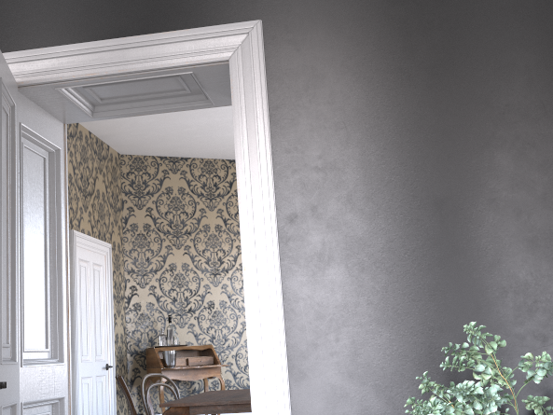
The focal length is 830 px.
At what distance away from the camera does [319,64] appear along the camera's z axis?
369 centimetres

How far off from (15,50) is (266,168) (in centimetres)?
138

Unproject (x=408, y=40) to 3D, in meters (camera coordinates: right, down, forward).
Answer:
(0.58, -0.74, 3.67)

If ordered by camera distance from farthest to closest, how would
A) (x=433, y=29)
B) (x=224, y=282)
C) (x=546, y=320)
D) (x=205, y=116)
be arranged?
(x=224, y=282) > (x=205, y=116) > (x=433, y=29) > (x=546, y=320)

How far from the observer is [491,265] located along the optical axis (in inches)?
137

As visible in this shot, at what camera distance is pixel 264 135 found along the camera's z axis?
364 cm

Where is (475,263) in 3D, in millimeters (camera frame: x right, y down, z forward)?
(809, 227, 3480)

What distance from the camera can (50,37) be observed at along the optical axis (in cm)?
387

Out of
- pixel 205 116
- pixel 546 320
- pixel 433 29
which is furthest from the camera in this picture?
pixel 205 116

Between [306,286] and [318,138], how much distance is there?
2.12 ft

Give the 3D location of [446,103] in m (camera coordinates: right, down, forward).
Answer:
(0.73, -0.45, 3.60)

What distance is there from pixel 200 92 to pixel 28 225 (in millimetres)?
1123

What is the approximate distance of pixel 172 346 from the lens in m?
10.9

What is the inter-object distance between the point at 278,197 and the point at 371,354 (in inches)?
30.2

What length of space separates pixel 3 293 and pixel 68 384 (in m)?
1.07

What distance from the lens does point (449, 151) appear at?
3567mm

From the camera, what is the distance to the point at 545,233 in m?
3.47

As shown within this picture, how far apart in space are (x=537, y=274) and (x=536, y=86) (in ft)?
2.60

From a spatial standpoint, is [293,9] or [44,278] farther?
[44,278]

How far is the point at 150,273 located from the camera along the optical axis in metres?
11.4

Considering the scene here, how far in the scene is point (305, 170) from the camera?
11.9 feet

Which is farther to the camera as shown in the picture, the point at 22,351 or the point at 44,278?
the point at 44,278

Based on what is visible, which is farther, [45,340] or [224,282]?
[224,282]
